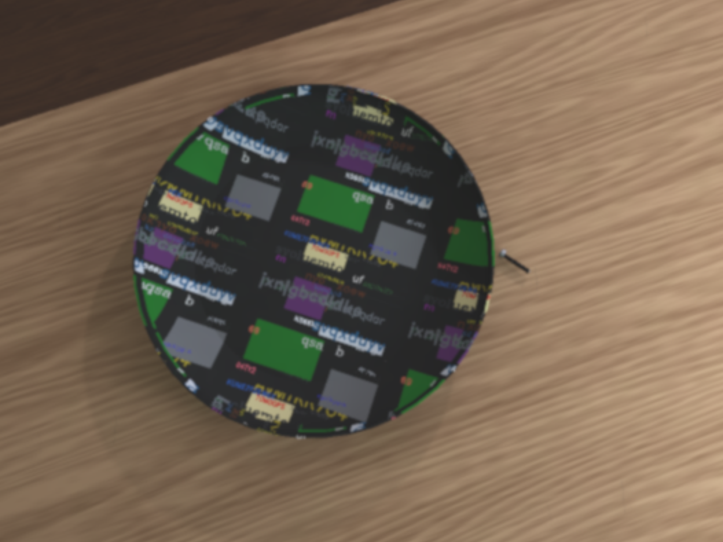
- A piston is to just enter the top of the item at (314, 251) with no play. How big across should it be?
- Approximately 24.8 cm.
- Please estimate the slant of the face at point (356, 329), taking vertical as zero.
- Approximately 90°.
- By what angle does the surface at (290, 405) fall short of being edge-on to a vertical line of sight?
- Approximately 60°.
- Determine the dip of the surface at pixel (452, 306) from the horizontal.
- Approximately 29°.
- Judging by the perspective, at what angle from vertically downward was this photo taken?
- Approximately 10°.
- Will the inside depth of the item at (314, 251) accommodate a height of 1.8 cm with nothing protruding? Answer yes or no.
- Yes.
